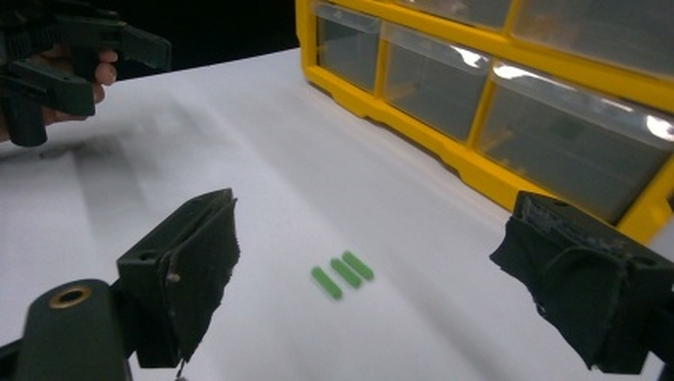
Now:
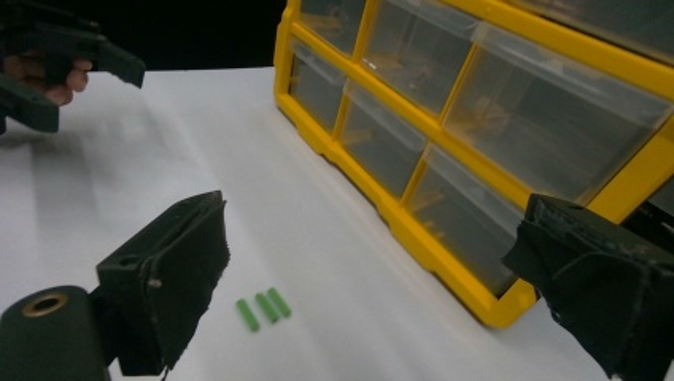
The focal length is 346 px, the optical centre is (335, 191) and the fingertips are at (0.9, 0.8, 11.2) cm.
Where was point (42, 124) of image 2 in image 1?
[78, 107]
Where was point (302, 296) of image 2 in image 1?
[380, 255]
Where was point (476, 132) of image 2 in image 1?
[555, 31]
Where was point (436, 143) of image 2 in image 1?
[504, 59]
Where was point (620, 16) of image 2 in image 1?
out of view
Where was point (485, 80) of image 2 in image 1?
out of view
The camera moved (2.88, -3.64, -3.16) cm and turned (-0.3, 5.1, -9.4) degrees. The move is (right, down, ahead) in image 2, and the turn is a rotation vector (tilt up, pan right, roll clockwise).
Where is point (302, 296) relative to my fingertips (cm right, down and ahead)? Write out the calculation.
Same point in image 1: (380, 255)
Lens distortion: small
Without the rotation = (380, 255) rotated by (0.3, -5.1, 9.4) degrees = (338, 257)
Shift in y = 257 − 296 = -39 px
Pixels from centre = 257 − 191 = 66 px
Depth = (focal length × move down − pixels from centre × move ahead) / shift = (346 × (-3.64) − 66 × (-3.16)) / (-39) = (-1259.44 − (-208.56)) / (-39) = -1050.88 / (-39) = 26.9 cm
Right of the camera = (x − centre x) × depth / focal length = (302 − 335) × 26.9 / 346 = -2.6 cm
Down from the camera = (y − centre y) × depth / focal length = (296 − 191) × 26.9 / 346 = 8.2 cm
Offset = (right, down, depth) − fingertips = (-2.6, 8.2, 26.9) − (0.9, 0.8, 11.2) = (-3.5, 7.4, 15.7) cm
Between the fingers? no
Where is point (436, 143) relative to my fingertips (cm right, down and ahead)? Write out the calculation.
Same point in image 1: (504, 59)
Lens distortion: small
Without the rotation = (504, 59) rotated by (0.3, -5.1, 9.4) degrees = (486, 88)
Shift in y = 88 − 143 = -55 px
Pixels from centre = 88 − 191 = -103 px
Depth = (focal length × move down − pixels from centre × move ahead) / shift = (346 × (-3.64) − (-103) × (-3.16)) / (-55) = (-1259.44 − 325.48) / (-55) = -1584.92 / (-55) = 28.8 cm
Right of the camera = (x − centre x) × depth / focal length = (436 − 335) × 28.8 / 346 = 8.4 cm
Down from the camera = (y − centre y) × depth / focal length = (143 − 191) × 28.8 / 346 = -4.0 cm
Offset = (right, down, depth) − fingertips = (8.4, -4.0, 28.8) − (0.9, 0.8, 11.2) = (7.5, -4.8, 17.6) cm
Between the fingers? no
